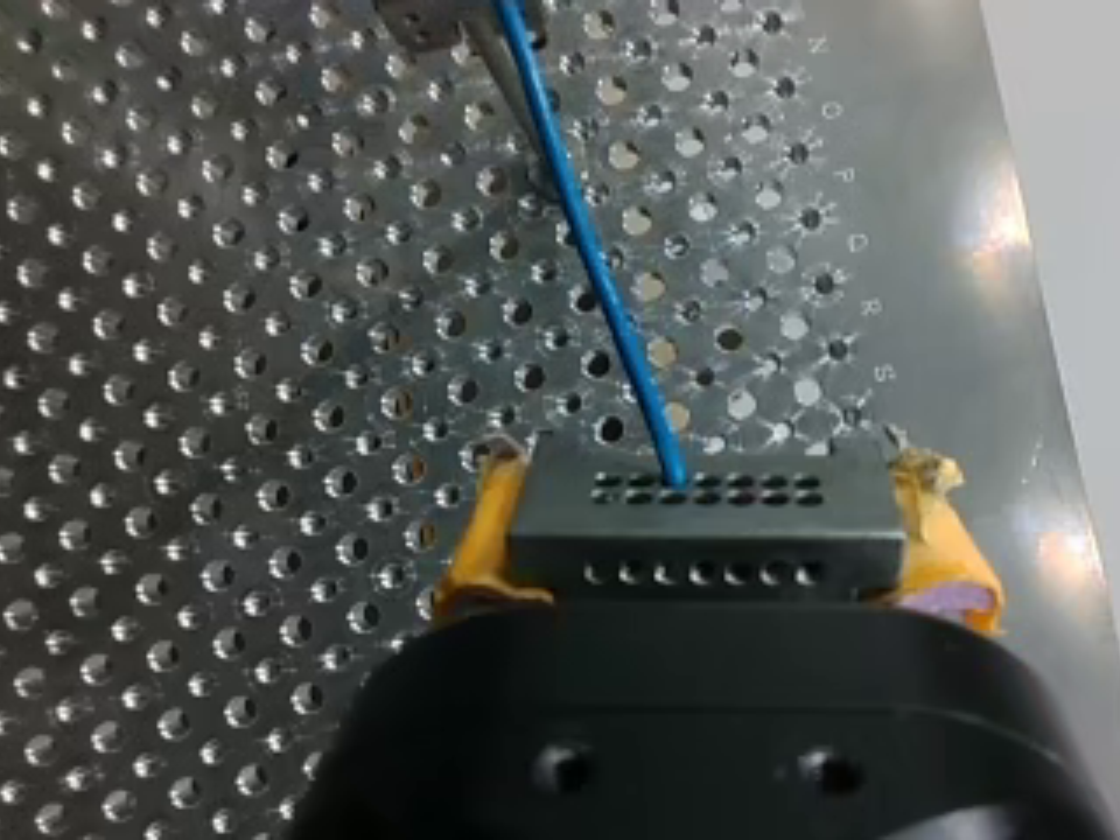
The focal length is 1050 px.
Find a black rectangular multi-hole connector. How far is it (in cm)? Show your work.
Location: (775, 530)
Edge pixels: (516, 517), (901, 522)
Apparent span = √((901 - 516)² + (522 - 517)²) = 385 px
True span ≈ 4.1 cm
Depth = focal length × true span / apparent span = 1050 × 4.1 / 385 = 11.2 cm
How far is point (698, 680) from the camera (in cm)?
8.0
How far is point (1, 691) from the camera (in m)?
0.312
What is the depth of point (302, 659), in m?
0.313
